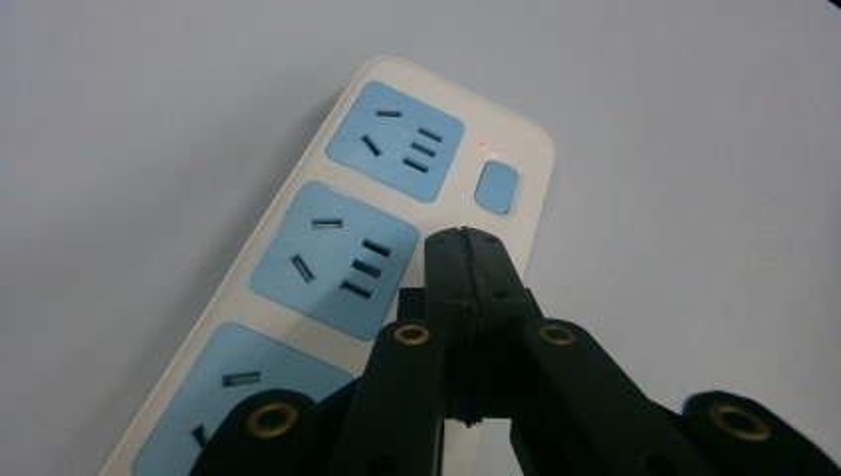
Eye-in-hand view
From the blue switch at (x=500, y=177), in which camera directions and by how much does the power strip at (x=425, y=163) lie? Left/right, up/down, forward/back please. Use cm.

Left by 2.3 centimeters, up by 0.3 centimeters, back by 0.5 centimeters

Does the blue switch at (x=500, y=177) span less than 3 centimeters in width? Yes or no?

Yes

